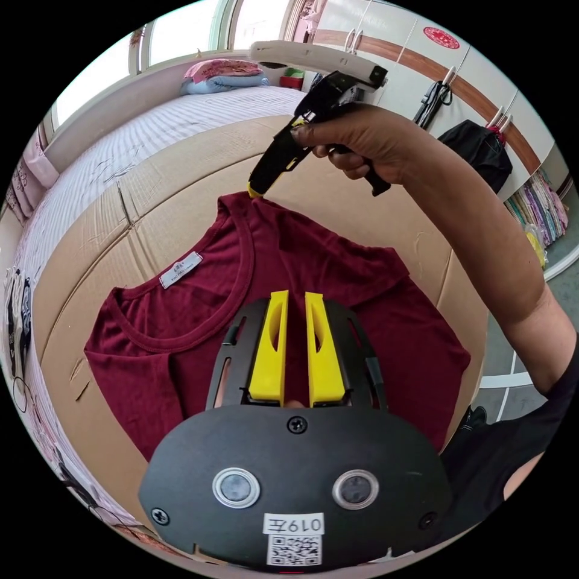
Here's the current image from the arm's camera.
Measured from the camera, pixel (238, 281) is 22.3 cm away.
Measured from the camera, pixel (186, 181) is 28.8 cm away.
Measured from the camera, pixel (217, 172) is 30.8 cm away.
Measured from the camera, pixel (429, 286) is 28.6 cm away.
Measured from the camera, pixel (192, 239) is 24.3 cm away.
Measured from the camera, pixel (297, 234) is 25.5 cm away.
